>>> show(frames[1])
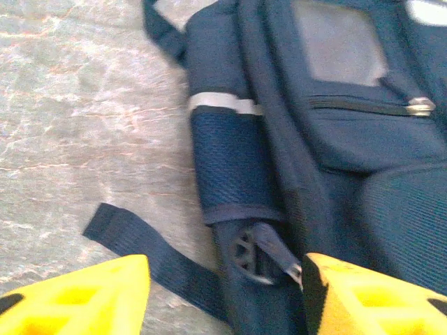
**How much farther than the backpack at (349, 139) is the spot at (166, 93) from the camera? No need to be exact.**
0.07 m

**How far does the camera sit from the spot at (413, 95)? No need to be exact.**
0.20 m

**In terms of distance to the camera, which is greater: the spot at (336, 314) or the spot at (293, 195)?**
The spot at (293, 195)

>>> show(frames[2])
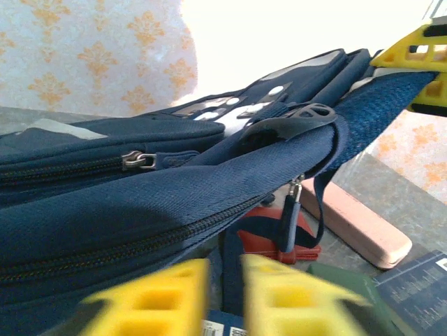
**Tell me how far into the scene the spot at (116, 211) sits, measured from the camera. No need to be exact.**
0.10 m

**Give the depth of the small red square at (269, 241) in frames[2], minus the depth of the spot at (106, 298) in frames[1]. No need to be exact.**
0.25 m

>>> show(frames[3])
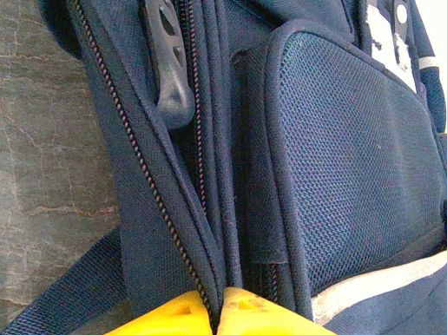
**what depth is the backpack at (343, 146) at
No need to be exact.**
0.14 m

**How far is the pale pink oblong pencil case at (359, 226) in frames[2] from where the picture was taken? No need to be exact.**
0.36 m

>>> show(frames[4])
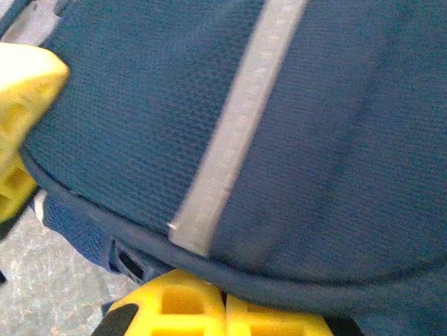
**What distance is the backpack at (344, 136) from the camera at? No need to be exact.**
0.07 m

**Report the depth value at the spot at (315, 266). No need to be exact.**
0.06 m

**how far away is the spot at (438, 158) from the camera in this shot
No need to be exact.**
0.07 m

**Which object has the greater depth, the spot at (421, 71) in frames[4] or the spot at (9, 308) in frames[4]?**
The spot at (9, 308) in frames[4]

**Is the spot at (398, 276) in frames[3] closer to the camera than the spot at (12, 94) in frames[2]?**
Yes

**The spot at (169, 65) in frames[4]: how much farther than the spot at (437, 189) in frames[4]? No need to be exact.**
0.02 m

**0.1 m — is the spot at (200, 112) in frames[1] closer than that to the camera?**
No

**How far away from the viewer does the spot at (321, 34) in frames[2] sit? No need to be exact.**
0.58 m

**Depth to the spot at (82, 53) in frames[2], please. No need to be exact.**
0.44 m

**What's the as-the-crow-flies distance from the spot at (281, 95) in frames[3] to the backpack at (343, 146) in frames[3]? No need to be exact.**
0.04 m

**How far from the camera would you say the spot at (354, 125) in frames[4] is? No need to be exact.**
0.07 m

